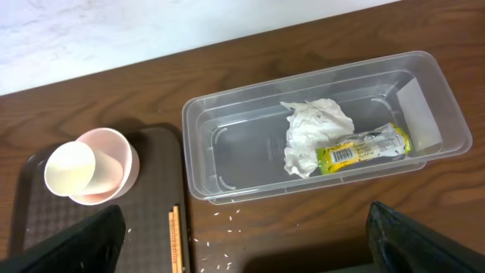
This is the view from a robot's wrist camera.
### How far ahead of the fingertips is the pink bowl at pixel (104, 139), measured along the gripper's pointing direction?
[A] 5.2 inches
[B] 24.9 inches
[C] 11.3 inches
[C] 11.3 inches

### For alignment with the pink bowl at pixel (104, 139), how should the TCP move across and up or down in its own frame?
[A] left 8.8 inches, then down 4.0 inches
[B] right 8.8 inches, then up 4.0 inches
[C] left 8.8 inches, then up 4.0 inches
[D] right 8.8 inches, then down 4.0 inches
[A] left 8.8 inches, then down 4.0 inches

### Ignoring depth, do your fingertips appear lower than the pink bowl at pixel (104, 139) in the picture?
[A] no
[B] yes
[B] yes

